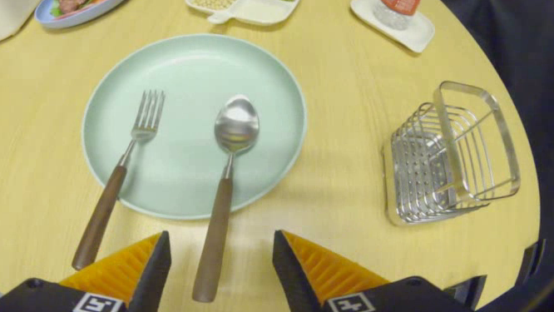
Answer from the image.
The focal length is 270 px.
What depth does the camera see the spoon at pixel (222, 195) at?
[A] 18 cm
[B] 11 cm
A
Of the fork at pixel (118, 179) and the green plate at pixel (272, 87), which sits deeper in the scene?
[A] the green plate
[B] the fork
A
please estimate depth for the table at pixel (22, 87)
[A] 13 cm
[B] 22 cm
B
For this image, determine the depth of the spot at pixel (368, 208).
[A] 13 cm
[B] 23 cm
B
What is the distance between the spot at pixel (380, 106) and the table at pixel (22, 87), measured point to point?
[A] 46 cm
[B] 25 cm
A
